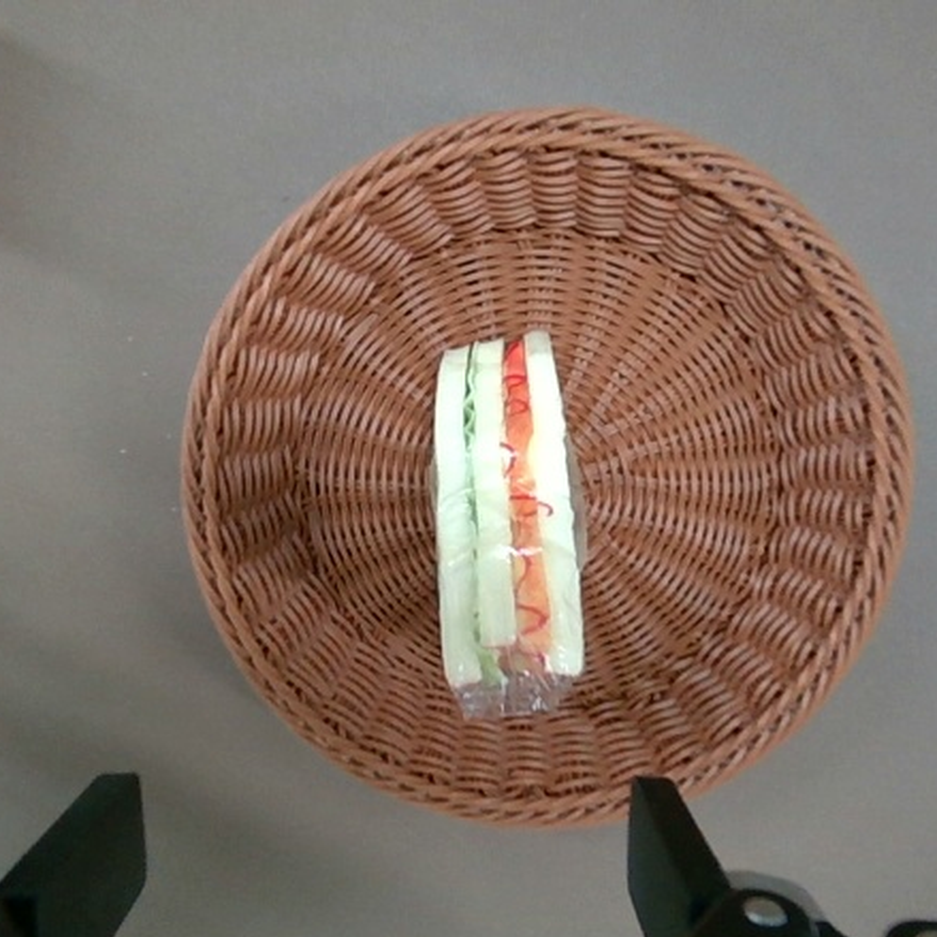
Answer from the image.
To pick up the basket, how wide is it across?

11 in.

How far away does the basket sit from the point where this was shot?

14 in.

